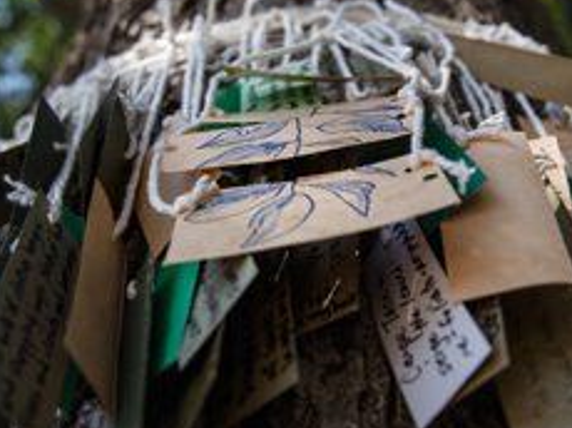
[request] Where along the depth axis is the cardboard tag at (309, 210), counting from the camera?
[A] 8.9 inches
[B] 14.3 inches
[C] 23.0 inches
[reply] B
